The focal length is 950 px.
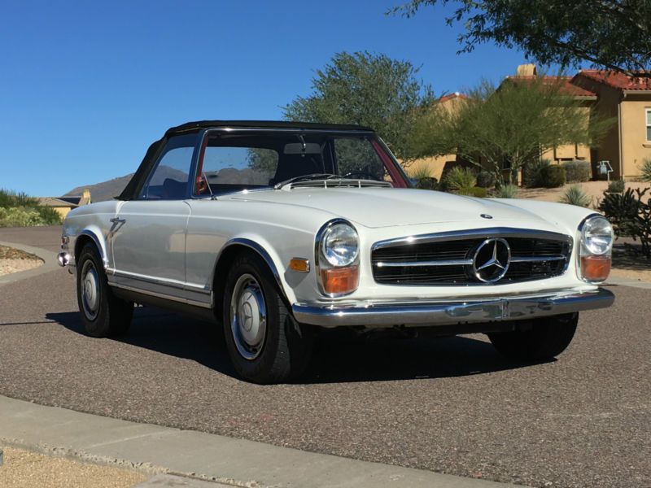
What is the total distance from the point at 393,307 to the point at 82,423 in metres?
1.71

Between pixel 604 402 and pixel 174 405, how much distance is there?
231 centimetres

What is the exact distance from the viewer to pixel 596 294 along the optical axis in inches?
226

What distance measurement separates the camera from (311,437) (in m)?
4.38

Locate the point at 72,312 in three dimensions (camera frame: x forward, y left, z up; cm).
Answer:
(980, 261, -71)

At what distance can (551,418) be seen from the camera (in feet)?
15.5

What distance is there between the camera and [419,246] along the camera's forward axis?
5.31 meters

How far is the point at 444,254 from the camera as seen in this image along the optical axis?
5383 millimetres

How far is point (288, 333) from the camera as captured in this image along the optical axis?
17.5 feet

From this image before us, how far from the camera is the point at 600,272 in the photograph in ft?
19.3

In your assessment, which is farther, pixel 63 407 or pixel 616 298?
pixel 616 298

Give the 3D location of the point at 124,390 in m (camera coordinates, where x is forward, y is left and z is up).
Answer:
(5.56, 1.18, -0.86)

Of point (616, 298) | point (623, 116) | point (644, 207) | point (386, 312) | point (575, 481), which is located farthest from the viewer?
point (623, 116)

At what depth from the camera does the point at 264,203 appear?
5.80 m

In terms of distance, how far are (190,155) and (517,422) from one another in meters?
3.27

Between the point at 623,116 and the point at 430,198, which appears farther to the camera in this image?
the point at 623,116

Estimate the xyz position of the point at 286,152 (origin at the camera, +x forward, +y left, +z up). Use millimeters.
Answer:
(6910, 286, 664)

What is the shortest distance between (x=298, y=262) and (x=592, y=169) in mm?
40068

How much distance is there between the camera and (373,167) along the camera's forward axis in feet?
23.2

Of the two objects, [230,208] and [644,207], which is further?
[644,207]

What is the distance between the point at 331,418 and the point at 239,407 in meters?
0.55

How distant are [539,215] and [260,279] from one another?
184 centimetres

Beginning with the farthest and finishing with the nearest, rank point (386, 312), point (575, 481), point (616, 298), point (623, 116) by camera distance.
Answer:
point (623, 116) → point (616, 298) → point (386, 312) → point (575, 481)
